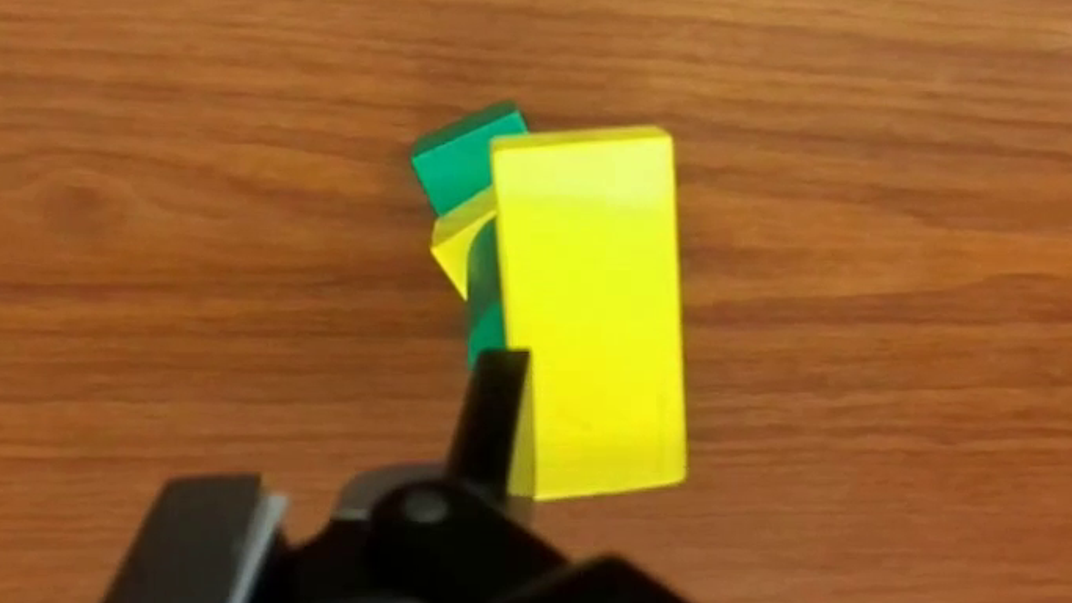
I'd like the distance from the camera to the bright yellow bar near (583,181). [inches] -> 6.5 in
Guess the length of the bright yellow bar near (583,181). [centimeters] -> 5.6 cm
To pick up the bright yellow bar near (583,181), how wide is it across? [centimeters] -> 2.6 cm
